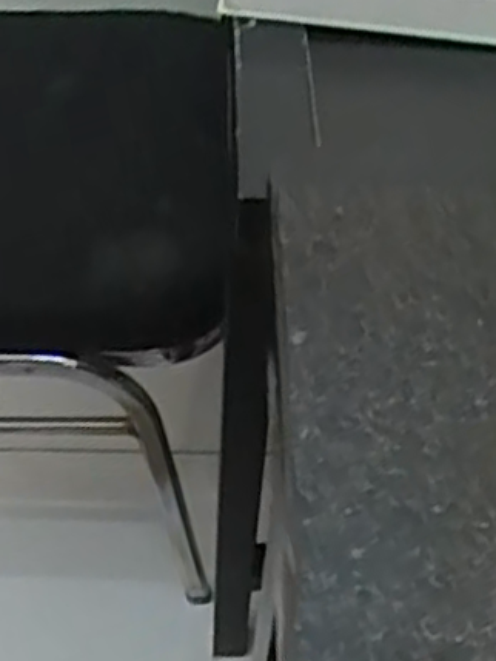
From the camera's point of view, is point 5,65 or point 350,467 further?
point 5,65

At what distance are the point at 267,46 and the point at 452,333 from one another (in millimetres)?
260

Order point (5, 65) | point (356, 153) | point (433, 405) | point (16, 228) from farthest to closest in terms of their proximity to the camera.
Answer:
point (16, 228), point (5, 65), point (356, 153), point (433, 405)

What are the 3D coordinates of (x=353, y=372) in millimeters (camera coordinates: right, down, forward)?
(25, 10, 226)

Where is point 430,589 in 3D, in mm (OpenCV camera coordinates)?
(37, 53, 189)

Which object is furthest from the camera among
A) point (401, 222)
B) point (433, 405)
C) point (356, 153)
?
point (356, 153)

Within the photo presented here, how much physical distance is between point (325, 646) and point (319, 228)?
0.391ft

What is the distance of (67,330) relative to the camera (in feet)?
2.247

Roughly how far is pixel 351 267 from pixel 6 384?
1.740 ft

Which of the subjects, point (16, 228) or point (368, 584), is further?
point (16, 228)

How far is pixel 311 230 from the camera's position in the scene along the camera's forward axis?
25.8cm

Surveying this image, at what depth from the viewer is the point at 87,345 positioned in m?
0.698

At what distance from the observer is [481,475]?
208mm

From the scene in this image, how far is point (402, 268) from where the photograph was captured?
9.78 inches

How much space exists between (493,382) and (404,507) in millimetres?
43

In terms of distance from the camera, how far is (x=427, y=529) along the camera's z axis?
19.8 centimetres

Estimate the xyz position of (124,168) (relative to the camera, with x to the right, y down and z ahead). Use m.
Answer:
(-0.133, -0.173, 1.019)

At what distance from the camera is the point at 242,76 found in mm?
438

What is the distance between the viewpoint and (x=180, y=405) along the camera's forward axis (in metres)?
1.097

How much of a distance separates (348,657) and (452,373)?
0.078 meters

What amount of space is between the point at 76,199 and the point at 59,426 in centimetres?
36.5

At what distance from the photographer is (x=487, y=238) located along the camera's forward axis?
25.9 cm

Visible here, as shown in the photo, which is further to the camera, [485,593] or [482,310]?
[482,310]
